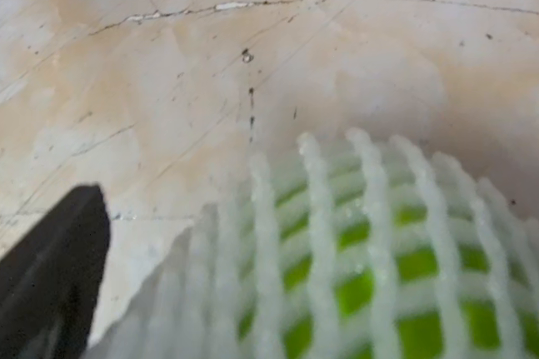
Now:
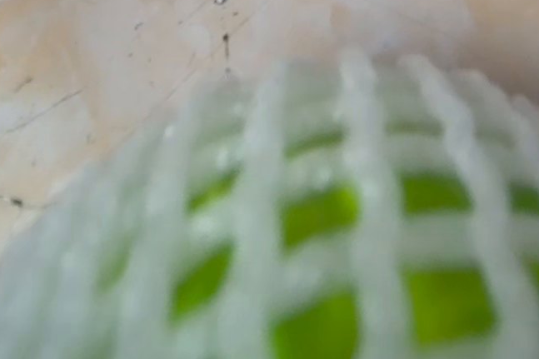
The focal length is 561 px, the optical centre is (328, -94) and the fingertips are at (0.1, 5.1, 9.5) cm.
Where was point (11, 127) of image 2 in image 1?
[75, 152]
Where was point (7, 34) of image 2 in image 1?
[70, 73]
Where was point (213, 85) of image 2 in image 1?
[241, 130]
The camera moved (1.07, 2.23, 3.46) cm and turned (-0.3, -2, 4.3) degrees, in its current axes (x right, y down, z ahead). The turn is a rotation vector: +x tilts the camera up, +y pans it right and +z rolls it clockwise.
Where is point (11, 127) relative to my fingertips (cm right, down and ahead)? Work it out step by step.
Match in image 1: (75, 152)
Lens distortion: small
Corrected for the turn = (75, 152) rotated by (0.3, 2, -4.3) degrees = (117, 162)
Shift in x = 117 − 11 = 106 px
Pixels from centre = 117 − 328 = -211 px
Depth = (focal length × move right − pixels from centre × move ahead) / shift = (561 × 1.07 − (-211) × 3.46) / 106 = (600.27 − (-730.06)) / 106 = 1330.33 / 106 = 12.6 cm
Right of the camera ≈ -7.2 cm
Down from the camera ≈ 4.6 cm
From the fingertips = (right, down, depth) − fingertips = (-7.2, 4.6, 12.6) − (0.1, 5.1, 9.5) = (-7.3, -0.5, 3.1) cm
Between the fingers? no
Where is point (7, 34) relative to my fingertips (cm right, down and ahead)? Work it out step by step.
Match in image 1: (70, 73)
Lens distortion: small
Corrected for the turn = (70, 73) rotated by (0.3, 2, -4.3) degrees = (107, 85)
Shift in x = 107 − 7 = 100 px
Pixels from centre = 107 − 328 = -221 px
Depth = (focal length × move right − pixels from centre × move ahead) / shift = (561 × 1.07 − (-221) × 3.46) / 100 = (600.27 − (-764.66)) / 100 = 1364.93 / 100 = 13.6 cm
Right of the camera ≈ -7.8 cm
Down from the camera ≈ 2.9 cm
From the fingertips = (right, down, depth) − fingertips = (-7.8, 2.9, 13.6) − (0.1, 5.1, 9.5) = (-7.9, -2.2, 4.1) cm
Between the fingers? no
